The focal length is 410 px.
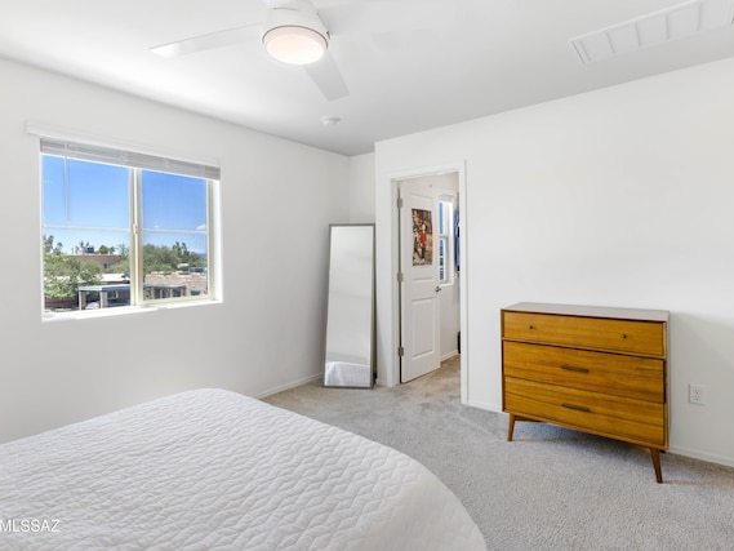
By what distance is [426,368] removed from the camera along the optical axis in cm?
439

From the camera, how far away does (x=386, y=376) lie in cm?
406

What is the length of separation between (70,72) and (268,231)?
178 centimetres

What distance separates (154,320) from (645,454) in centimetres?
337

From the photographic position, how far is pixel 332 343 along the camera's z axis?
13.5 ft

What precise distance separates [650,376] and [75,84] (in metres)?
3.81

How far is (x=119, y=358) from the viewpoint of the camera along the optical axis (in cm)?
278

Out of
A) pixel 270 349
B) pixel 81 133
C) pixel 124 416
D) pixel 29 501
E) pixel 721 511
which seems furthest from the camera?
pixel 270 349

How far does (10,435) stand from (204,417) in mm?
1575

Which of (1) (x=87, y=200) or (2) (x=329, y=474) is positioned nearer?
(2) (x=329, y=474)

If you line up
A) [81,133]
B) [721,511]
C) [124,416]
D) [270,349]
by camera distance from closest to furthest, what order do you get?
[124,416]
[721,511]
[81,133]
[270,349]

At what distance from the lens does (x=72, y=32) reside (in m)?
2.00

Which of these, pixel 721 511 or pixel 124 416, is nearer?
pixel 124 416

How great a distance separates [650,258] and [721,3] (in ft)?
4.59

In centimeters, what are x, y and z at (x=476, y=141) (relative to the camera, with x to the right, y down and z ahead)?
(89, -109, 339)

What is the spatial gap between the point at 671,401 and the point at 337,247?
2.92 metres

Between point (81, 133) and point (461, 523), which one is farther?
point (81, 133)

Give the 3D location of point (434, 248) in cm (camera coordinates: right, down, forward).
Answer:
(73, -30, 456)

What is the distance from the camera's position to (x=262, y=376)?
373 cm

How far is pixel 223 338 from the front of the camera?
3.42 metres

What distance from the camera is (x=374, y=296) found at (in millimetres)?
4100

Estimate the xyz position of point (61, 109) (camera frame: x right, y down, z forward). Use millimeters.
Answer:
(-1866, -1015, 2495)

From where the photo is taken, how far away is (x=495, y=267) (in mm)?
3343
